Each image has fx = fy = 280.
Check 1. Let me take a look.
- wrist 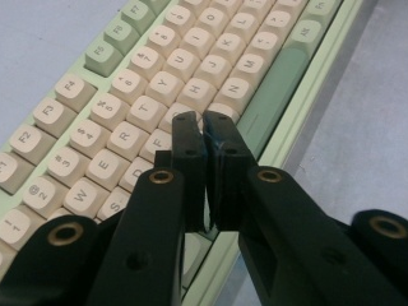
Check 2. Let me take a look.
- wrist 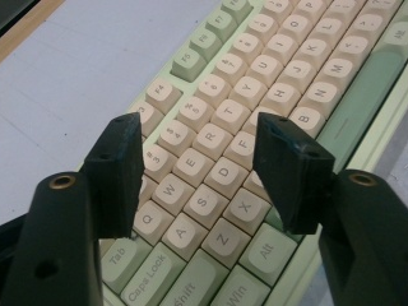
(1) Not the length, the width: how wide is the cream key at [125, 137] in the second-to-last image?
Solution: 0.6 inches
